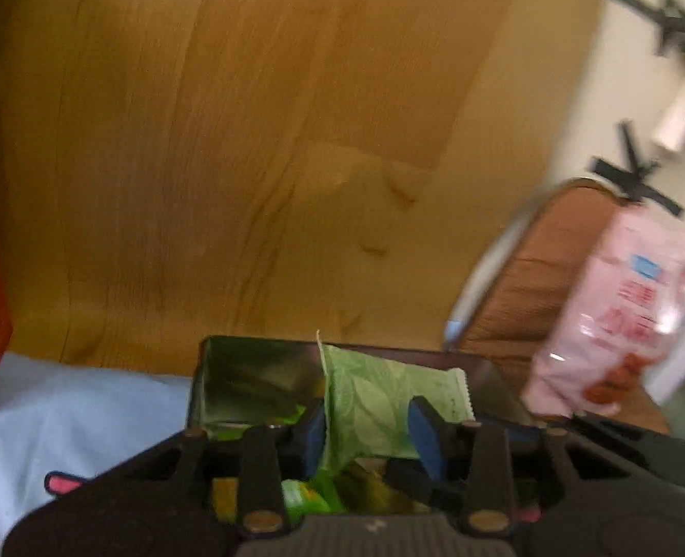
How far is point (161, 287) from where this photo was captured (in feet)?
0.906

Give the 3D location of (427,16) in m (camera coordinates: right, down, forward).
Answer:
(0.047, -0.162, 0.190)

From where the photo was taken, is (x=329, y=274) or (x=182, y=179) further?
(x=329, y=274)

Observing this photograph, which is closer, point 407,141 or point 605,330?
point 407,141

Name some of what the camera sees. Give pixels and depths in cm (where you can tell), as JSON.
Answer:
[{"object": "open dark box", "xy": [222, 376], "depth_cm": 19.1}, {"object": "brown chair", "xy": [535, 284], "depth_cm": 33.9}, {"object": "pink snack bag", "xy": [618, 314], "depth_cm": 27.1}, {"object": "wooden headboard", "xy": [243, 171], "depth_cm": 24.0}, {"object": "cartoon bedsheet", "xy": [58, 407], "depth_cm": 20.4}, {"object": "green snack packet", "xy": [382, 402]}]

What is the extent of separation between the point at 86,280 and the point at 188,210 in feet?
0.353

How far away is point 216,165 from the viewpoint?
0.234 m

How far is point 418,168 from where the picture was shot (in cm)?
25.6

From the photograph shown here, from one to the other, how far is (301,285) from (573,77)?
0.276m

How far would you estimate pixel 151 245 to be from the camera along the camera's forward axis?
0.841ft

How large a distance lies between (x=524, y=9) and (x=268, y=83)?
176 millimetres

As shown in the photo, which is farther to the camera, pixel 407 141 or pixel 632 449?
pixel 407 141

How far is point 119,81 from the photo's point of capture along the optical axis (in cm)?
18.6

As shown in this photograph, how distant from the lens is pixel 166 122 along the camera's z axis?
8.24 inches

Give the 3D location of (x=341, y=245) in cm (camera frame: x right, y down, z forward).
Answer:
(-0.1, -2.6, 29.2)

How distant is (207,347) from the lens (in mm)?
201

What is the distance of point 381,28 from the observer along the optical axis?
193 millimetres

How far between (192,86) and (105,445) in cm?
23.0
